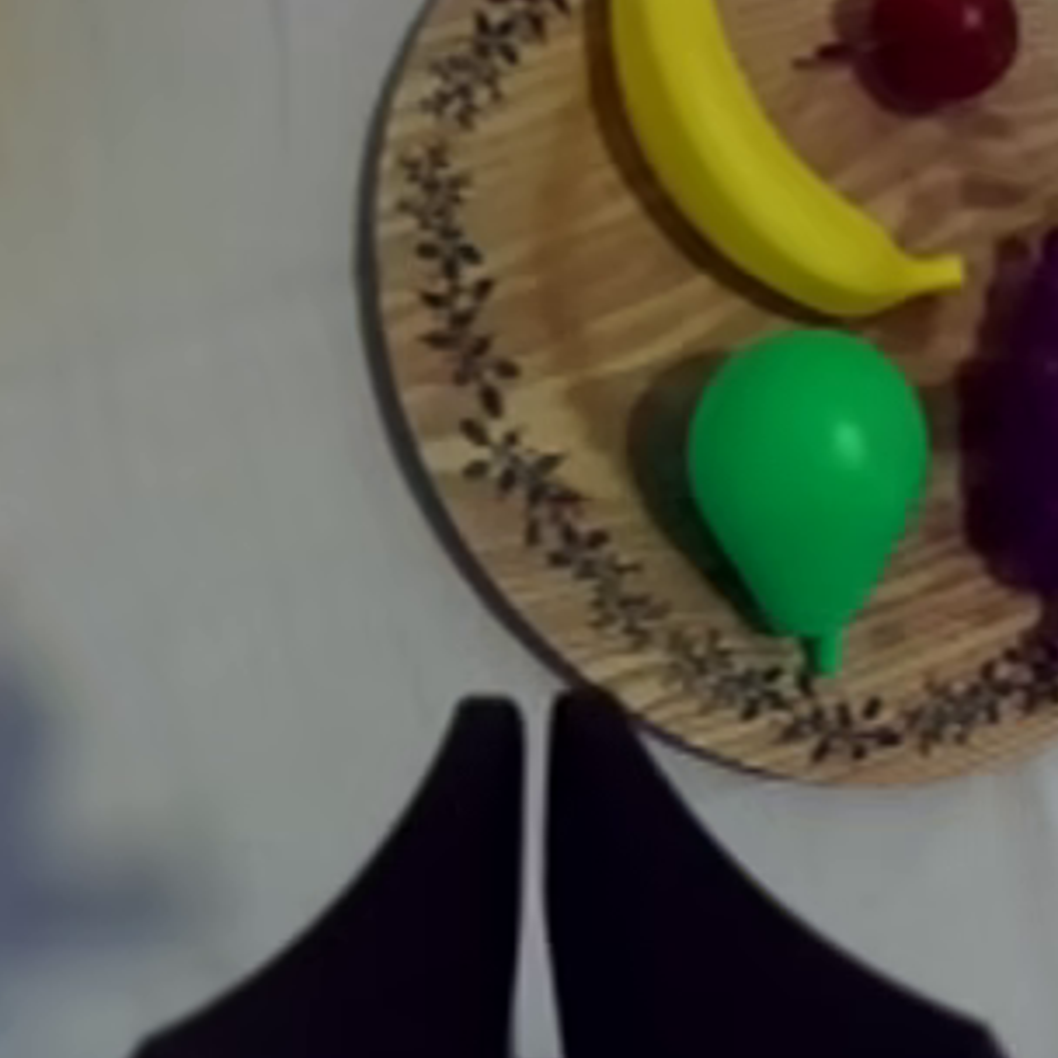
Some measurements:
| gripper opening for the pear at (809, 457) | 6.9 cm |
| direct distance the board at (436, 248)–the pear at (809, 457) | 12.7 cm |
